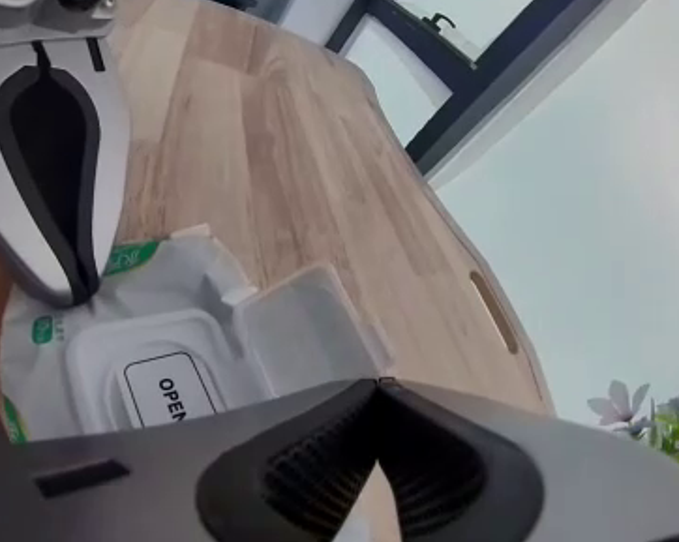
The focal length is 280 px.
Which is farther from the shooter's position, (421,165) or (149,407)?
(421,165)

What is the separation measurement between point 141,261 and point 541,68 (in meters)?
0.90

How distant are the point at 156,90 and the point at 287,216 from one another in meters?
0.19

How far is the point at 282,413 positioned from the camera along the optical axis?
0.09m

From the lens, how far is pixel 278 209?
24.0 centimetres

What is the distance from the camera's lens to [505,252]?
67.1 cm

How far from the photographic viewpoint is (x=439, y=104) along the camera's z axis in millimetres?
742

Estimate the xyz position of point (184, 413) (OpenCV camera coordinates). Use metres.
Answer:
(-0.065, 0.060, 0.109)

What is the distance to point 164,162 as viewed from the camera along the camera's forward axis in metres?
0.20

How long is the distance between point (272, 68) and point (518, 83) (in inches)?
24.80

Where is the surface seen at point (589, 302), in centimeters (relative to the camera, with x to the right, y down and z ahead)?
(56.0, 8.6, 50.1)

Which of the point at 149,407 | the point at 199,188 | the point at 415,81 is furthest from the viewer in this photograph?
the point at 415,81

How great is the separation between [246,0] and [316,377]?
125.0 cm

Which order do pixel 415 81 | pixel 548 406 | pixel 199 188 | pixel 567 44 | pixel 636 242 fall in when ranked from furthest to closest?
1. pixel 415 81
2. pixel 567 44
3. pixel 636 242
4. pixel 548 406
5. pixel 199 188

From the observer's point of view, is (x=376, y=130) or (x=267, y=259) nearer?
(x=267, y=259)

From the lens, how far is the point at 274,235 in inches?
8.83

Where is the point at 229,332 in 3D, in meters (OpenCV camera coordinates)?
(-0.052, 0.030, 0.132)

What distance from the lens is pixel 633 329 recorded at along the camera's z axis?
1.384ft

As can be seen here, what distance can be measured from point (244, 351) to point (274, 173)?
0.18 m

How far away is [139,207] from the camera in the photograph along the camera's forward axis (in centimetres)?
17.4

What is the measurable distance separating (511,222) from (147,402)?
783 millimetres

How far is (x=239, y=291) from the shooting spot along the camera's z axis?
0.13 m

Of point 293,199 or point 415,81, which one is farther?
point 415,81
